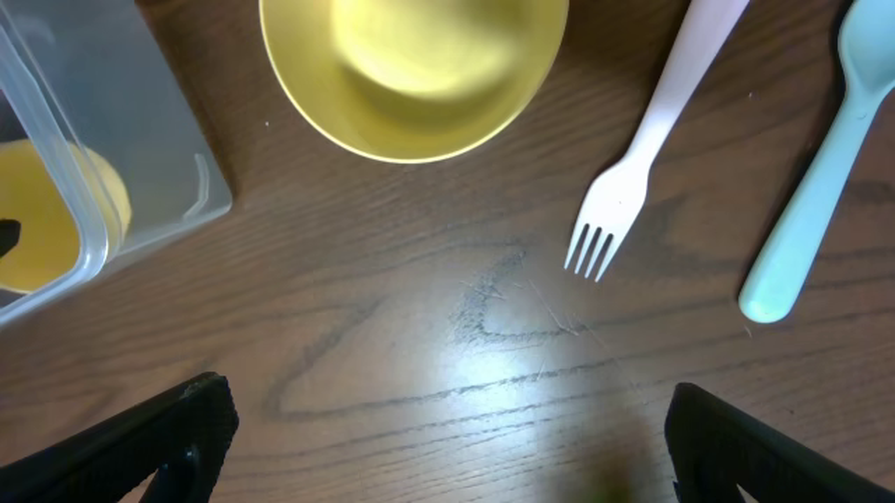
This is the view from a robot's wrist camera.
Where along the depth axis is the pale blue handle, counting from the camera, in cm? Number only. 20.6
Can you estimate how wide the pale blue handle actually is, in cm? Number only. 1.8
What size is the pale blue handle along its longest edge, in cm? Number only. 10.2
From the camera, how far is the fork, in cm? Number only. 21.2
